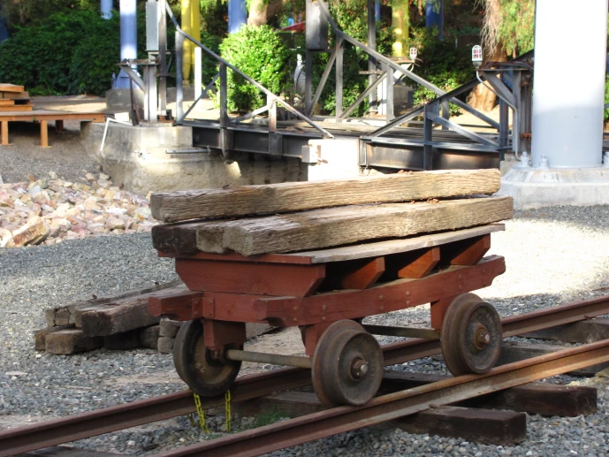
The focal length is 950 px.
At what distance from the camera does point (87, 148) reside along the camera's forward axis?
23.3 meters

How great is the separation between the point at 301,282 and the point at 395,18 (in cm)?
2362

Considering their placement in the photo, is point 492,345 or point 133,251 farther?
point 133,251

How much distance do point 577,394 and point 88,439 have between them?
8.02 feet

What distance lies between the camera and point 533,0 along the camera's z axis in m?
19.9

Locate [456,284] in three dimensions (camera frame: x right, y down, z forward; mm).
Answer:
(803, 294, 5024)

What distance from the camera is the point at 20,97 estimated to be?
23110 millimetres

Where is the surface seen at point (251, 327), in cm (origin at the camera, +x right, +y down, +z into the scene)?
(-39, 73, 699)

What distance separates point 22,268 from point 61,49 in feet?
82.1

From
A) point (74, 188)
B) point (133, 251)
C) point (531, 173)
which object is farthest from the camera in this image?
point (74, 188)

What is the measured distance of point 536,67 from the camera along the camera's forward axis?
42.4 feet

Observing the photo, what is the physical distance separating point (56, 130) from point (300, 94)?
21.5 ft

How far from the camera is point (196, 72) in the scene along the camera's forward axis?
71.1 ft

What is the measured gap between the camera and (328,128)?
19.5m

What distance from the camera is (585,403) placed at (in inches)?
186

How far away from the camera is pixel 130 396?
220 inches

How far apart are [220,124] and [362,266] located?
1587 cm

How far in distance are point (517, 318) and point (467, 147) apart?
28.3ft

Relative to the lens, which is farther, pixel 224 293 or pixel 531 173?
pixel 531 173

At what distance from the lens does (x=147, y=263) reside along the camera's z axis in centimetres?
1002

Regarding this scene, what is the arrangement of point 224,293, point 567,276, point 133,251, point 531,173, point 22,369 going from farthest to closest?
1. point 531,173
2. point 133,251
3. point 567,276
4. point 22,369
5. point 224,293

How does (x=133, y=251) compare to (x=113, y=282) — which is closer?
(x=113, y=282)

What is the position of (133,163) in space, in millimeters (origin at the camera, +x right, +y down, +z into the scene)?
(-3830, -1441, 21233)
